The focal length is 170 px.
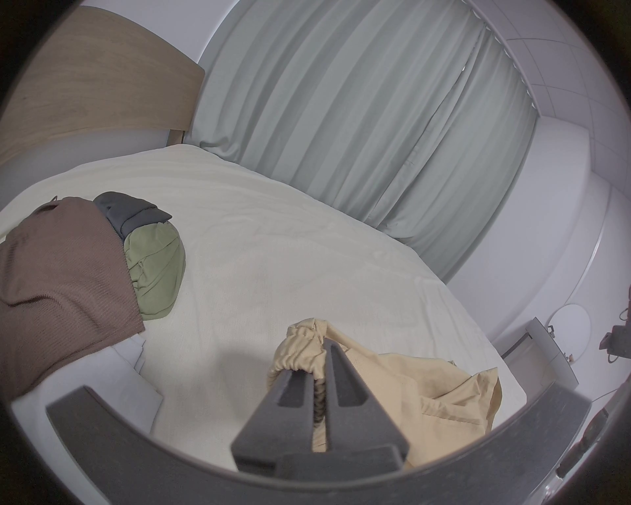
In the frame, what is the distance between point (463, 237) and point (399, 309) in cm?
165.7

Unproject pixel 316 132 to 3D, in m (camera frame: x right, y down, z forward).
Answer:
(0.008, -0.743, 0.919)

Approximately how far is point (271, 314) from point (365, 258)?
0.469m

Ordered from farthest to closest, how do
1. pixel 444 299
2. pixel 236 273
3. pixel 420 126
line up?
pixel 420 126, pixel 444 299, pixel 236 273

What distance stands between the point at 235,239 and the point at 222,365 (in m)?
0.249

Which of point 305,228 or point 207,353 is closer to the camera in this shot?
point 207,353

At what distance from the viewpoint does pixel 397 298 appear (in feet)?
1.559

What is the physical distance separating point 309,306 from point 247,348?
0.133 meters

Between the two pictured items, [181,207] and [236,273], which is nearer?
[236,273]

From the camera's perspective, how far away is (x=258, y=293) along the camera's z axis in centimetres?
26.0

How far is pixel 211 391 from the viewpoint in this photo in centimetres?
12.3

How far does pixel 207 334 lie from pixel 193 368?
0.147 feet

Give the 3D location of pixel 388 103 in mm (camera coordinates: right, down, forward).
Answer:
(462, -949, 804)

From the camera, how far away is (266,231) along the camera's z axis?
424 mm

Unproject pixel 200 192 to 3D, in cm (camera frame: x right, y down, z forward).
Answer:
(-32.9, -17.5, 41.7)

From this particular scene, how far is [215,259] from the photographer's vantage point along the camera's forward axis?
0.268 meters

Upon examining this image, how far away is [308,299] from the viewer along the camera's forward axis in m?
0.302

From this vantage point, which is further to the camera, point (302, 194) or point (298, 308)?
point (302, 194)

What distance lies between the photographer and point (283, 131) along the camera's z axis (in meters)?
0.880

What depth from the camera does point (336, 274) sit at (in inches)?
16.54

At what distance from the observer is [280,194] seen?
2.565ft

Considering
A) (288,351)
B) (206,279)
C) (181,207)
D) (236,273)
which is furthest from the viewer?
(181,207)

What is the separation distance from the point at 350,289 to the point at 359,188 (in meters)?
0.976
